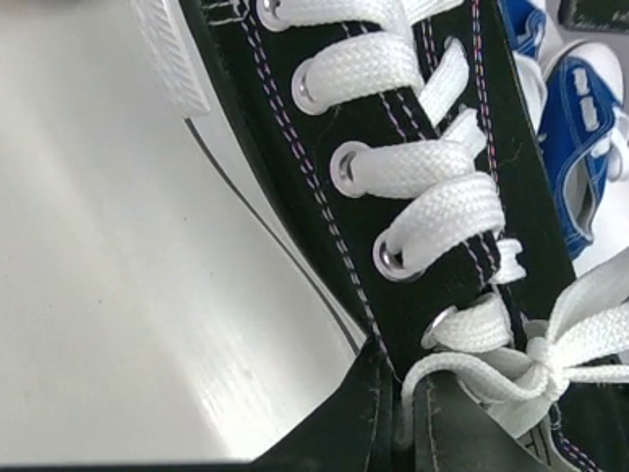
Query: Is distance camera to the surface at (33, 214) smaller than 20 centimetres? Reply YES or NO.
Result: NO
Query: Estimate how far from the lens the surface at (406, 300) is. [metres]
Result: That's 0.113 metres.
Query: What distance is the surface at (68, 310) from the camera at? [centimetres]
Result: Roughly 31.0 centimetres.
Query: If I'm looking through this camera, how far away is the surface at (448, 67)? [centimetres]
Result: Depth: 13.0 centimetres.
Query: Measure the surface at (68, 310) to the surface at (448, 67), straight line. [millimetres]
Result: ~239 millimetres
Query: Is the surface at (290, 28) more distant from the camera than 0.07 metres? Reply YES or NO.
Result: YES
